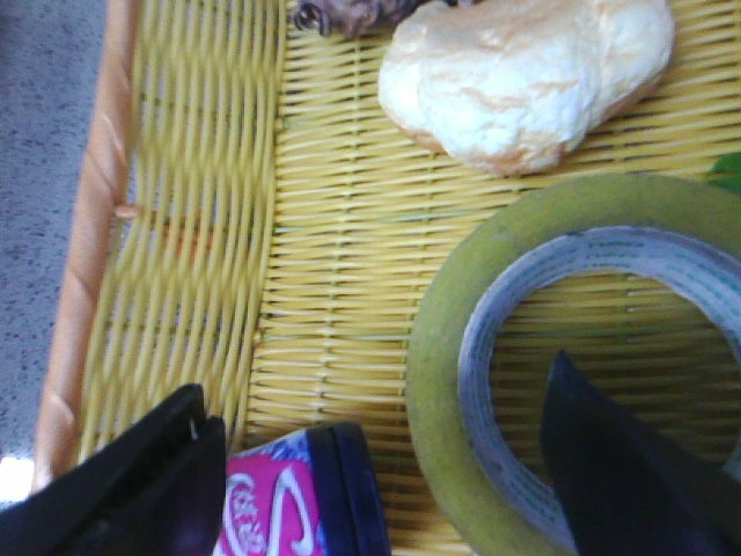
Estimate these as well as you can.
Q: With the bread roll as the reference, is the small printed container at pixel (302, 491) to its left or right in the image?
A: Left
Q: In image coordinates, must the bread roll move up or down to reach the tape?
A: Down
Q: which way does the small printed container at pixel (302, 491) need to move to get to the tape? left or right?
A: Right
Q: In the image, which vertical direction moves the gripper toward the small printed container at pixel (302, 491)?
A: Down
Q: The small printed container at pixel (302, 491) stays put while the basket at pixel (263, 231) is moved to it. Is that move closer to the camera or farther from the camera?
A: Closer
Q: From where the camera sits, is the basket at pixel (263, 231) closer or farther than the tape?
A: Farther
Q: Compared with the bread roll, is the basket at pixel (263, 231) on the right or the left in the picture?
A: Left
